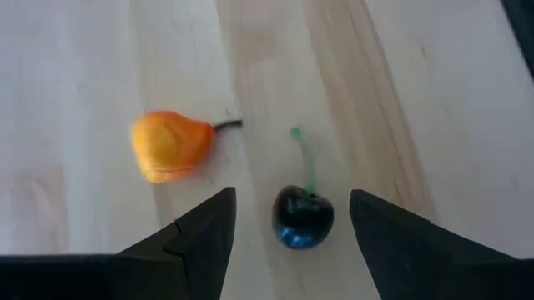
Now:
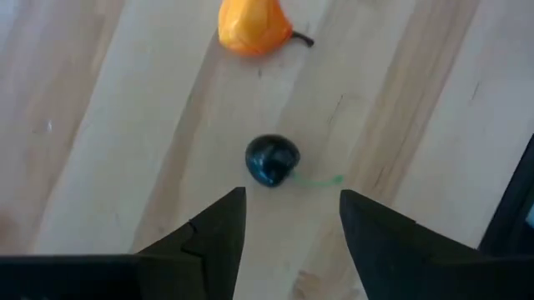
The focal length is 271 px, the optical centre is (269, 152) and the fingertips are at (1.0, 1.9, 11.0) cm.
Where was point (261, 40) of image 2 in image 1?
[182, 157]
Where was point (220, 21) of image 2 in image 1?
[141, 168]
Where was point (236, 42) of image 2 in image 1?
[161, 174]
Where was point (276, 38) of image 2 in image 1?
[197, 145]
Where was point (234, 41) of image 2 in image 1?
[159, 175]
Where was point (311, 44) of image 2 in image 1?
[241, 124]
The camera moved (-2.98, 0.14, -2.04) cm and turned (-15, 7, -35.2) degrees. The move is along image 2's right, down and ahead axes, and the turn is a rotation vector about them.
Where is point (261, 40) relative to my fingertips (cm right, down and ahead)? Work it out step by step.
In image 1: (182, 157)
Lens distortion: small
Without the rotation = (182, 157) rotated by (15, -7, 35.2) degrees = (177, 20)
Parallax in x = 177 - 261 = -84 px
Pixels from centre = 177 - 269 = -92 px
Depth = (focal length × move right - pixels from centre × move ahead) / parallax = (271 × (-2.98) - (-92) × (-2.04)) / (-84) = (-807.58 - 187.68) / (-84) = -995.26 / (-84) = 11.8 cm
Right of the camera = (x - centre x) × depth / focal length = (261 - 269) × 11.8 / 271 = -0.3 cm
Down from the camera = (y - centre y) × depth / focal length = (40 - 152) × 11.8 / 271 = -4.9 cm
From the fingertips = (right, down, depth) - fingertips = (-0.3, -4.9, 11.8) - (1.0, 1.9, 11.0) = (-1.3, -6.8, 0.8) cm
Between the fingers? no
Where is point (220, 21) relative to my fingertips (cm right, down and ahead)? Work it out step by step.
In image 1: (141, 168)
Lens distortion: small
Without the rotation = (141, 168) rotated by (15, -7, 35.2) degrees = (130, 1)
Parallax in x = 130 - 220 = -90 px
Pixels from centre = 130 - 269 = -139 px
Depth = (focal length × move right - pixels from centre × move ahead) / parallax = (271 × (-2.98) - (-139) × (-2.04)) / (-90) = (-807.58 - 283.56) / (-90) = -1091.14 / (-90) = 12.1 cm
Right of the camera = (x - centre x) × depth / focal length = (220 - 269) × 12.1 / 271 = -2.2 cm
Down from the camera = (y - centre y) × depth / focal length = (21 - 152) × 12.1 / 271 = -5.8 cm
From the fingertips = (right, down, depth) - fingertips = (-2.2, -5.8, 12.1) - (1.0, 1.9, 11.0) = (-3.2, -7.7, 1.1) cm
Between the fingers? no
